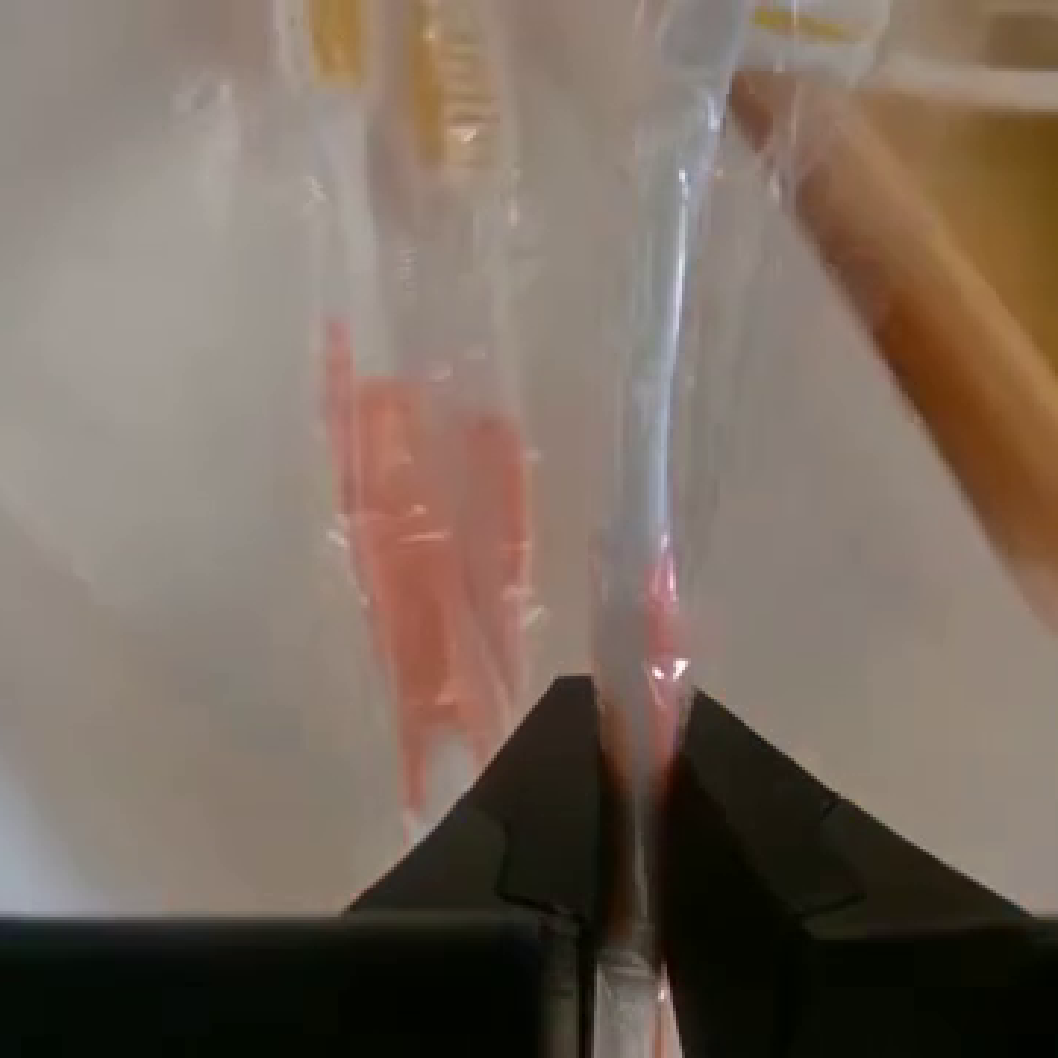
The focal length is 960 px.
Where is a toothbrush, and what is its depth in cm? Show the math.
Pixel: (404, 542)
Edges: (329, 425), (427, 406)
Size in pixels = sqrt((427 - 329)^2 + (425 - 406)^2) = 100 px
True size: about 1.9 cm
Depth = focal length * true size / size in pixels = 960 * 1.9 / 100 = 18.2 cm
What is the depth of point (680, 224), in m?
0.179
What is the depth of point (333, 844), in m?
0.202
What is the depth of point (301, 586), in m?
0.188
